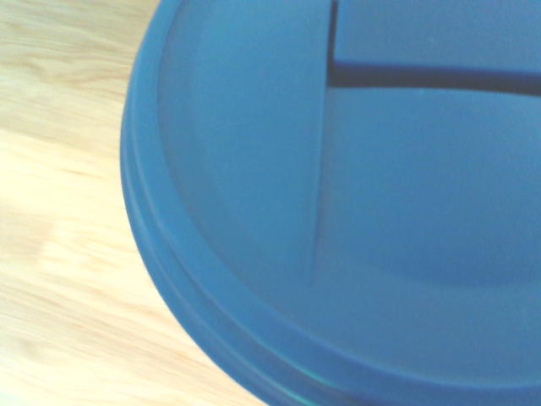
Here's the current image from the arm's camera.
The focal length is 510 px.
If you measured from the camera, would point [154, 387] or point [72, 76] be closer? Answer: Point [154, 387]
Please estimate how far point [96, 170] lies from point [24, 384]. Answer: 171mm
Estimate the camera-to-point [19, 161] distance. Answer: 434mm
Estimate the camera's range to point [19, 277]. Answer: 405mm
